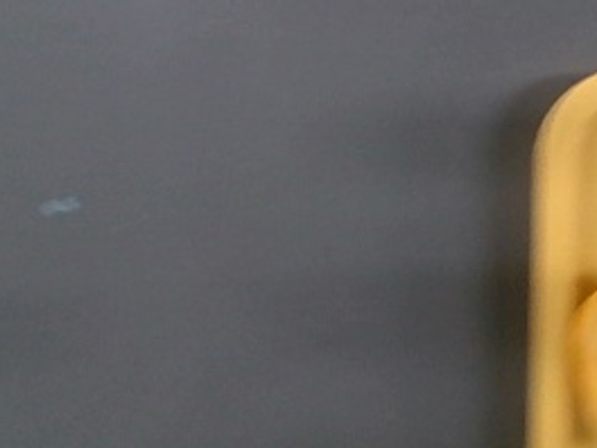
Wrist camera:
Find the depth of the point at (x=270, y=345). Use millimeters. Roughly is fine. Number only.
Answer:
435
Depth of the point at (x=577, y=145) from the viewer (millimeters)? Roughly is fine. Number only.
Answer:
369
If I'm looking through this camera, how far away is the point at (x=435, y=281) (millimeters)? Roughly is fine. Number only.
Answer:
420
